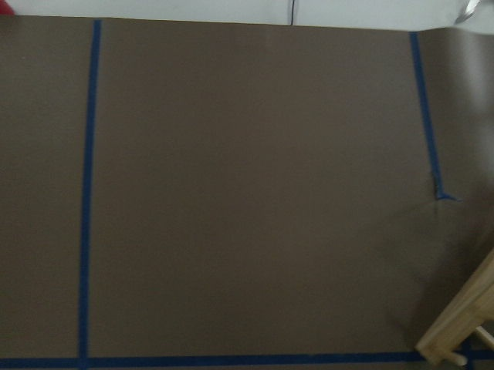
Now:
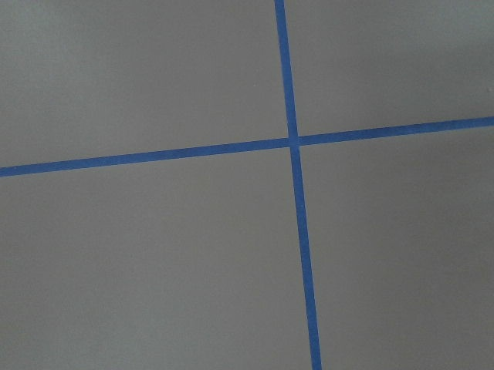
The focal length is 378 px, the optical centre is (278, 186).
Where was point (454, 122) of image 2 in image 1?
[222, 354]
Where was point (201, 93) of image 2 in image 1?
out of view
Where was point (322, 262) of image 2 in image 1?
out of view
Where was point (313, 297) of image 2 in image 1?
out of view
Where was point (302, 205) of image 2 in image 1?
out of view
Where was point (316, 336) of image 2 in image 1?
out of view
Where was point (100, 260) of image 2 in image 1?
out of view
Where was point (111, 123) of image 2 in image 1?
out of view
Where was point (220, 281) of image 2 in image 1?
out of view
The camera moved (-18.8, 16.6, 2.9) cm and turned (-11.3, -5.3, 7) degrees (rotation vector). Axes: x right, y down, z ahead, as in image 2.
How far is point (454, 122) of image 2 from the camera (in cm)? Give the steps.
Same point in image 1: (222, 354)
Lens distortion: small
With the camera's turn undone = (222, 354) rotated by (11.3, 5.3, -7) degrees = (275, 273)
Parallax in x = 275 - 454 = -179 px
Pixels from centre = 275 - 278 = -3 px
Depth = (focal length * move right - pixels from centre * move ahead) / parallax = (378 * (-18.8) - (-3) * 2.9) / (-179) = (-7106.4 - (-8.7)) / (-179) = -7097.7 / (-179) = 39.7 cm
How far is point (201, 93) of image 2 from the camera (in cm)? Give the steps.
Same point in image 1: out of view, so can't triangulate
Depth ≈ 40.1 cm
